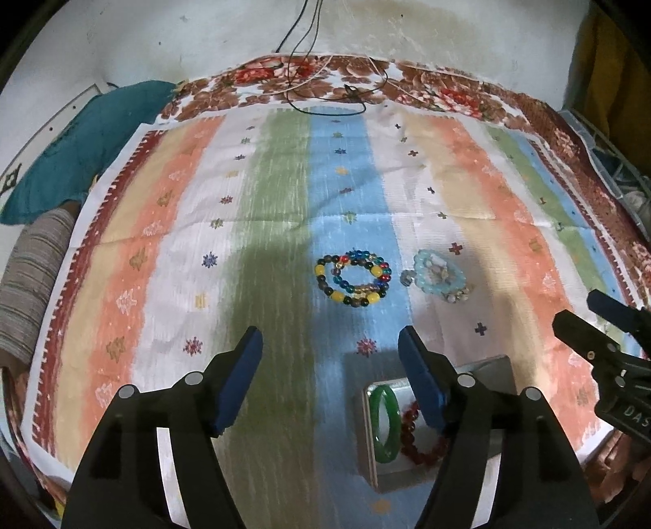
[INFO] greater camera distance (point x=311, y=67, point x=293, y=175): Point x=311, y=67.
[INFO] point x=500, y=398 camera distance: 6.3 cm.
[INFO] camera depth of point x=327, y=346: 24.2 cm.
